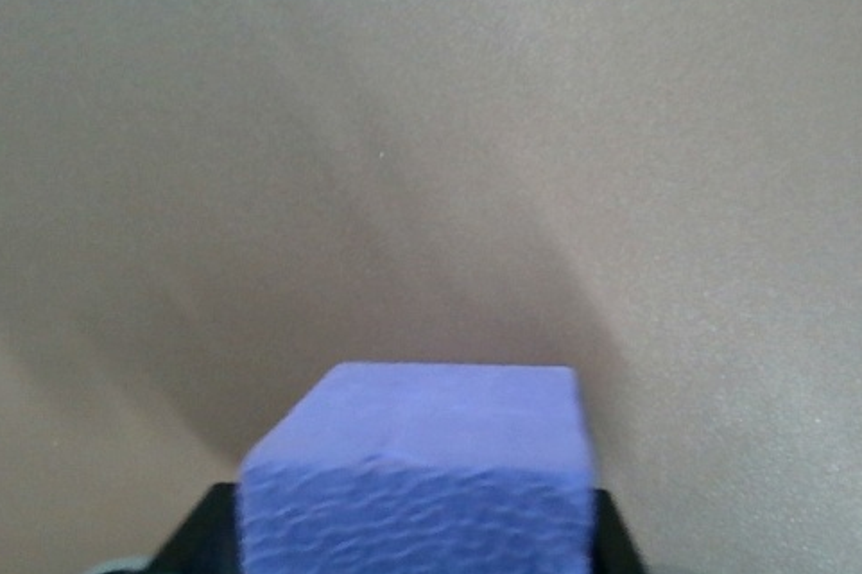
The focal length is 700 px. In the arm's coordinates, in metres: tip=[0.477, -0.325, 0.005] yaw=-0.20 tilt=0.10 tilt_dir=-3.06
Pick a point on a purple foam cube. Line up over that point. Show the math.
Purple foam cube: at (416, 522)
Spot straight below the gripper: (411, 534)
Gap right in the image ≈ 0.009 m
Gap up in the image ≈ 0.027 m
Image right, in the arm's axes = (cos(yaw), sin(yaw)) = (cos(-0.20), sin(-0.20)) = (0.980, -0.199)
Image up, in the arm's axes = (-sin(yaw), cos(yaw)) = (0.199, 0.980)
Move = gap right · image right + gap up · image up = 0.009 · (0.980, -0.199) + 0.027 · (0.199, 0.980) = (0.014, 0.025) m
New position = tip + move = (0.477, -0.325) + (0.014, 0.025) = (0.491, -0.300) m
Distance to move = √(0.014² + 0.025²) = 0.029 m
Lined up to begin with (within 0.02 m)? 0.029 ≥ 0.02, so no
